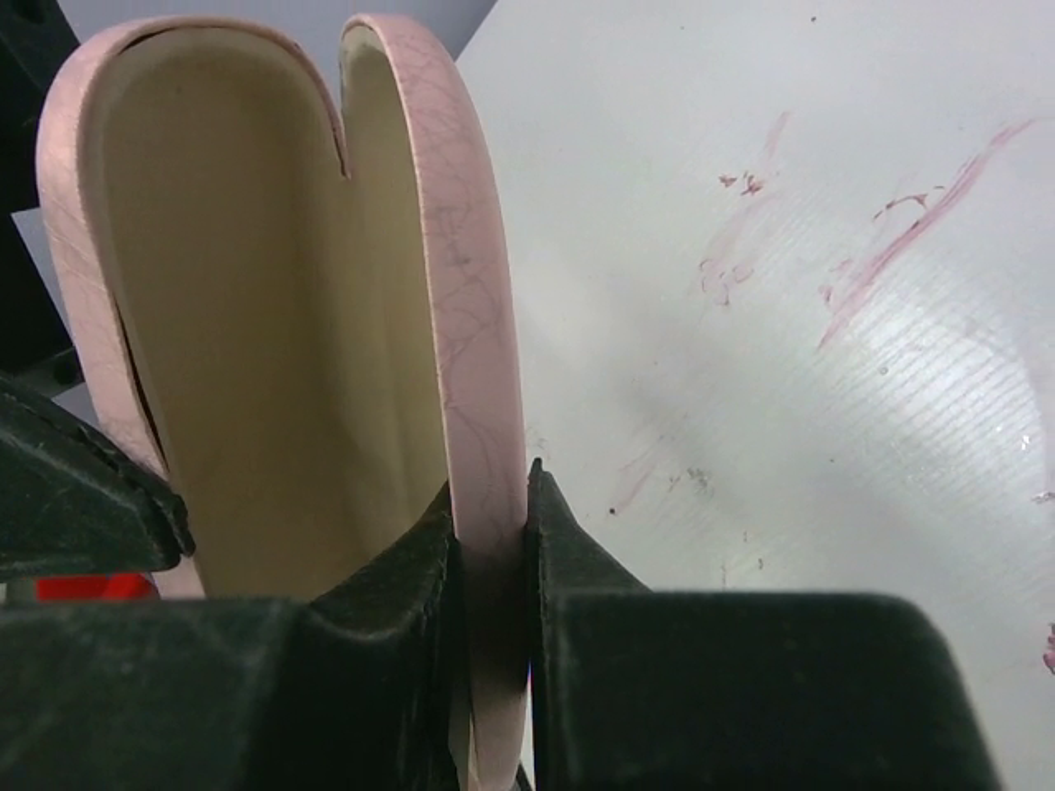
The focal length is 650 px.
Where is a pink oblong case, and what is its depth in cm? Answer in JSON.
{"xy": [284, 276], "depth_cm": 15.5}
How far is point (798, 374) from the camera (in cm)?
28.6
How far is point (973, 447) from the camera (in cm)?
23.7
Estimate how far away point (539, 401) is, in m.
0.38
